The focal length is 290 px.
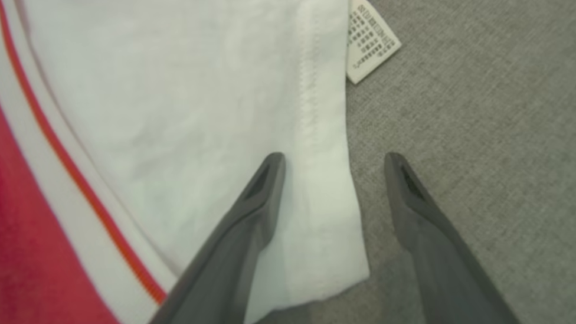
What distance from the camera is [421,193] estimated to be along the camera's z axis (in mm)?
80

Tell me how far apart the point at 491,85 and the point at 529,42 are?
2.7cm

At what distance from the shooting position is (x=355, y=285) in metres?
0.097

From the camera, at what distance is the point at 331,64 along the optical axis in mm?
110

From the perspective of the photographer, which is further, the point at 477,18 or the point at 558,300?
the point at 477,18

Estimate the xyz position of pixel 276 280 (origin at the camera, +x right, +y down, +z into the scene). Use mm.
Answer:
(-4, 40, 100)

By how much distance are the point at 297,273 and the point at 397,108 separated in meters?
0.071

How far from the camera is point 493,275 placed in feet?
0.294

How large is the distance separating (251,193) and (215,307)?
0.111 feet

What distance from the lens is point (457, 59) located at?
0.107 metres

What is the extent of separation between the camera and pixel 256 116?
0.361 feet

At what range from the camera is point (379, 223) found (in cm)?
9.9

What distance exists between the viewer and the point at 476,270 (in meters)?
0.059

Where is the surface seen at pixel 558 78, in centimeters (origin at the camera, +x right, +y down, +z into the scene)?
(10.5, -3.3, 9.7)

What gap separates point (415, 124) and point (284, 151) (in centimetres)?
5.1

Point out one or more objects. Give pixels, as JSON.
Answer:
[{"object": "white panel", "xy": [180, 78]}]
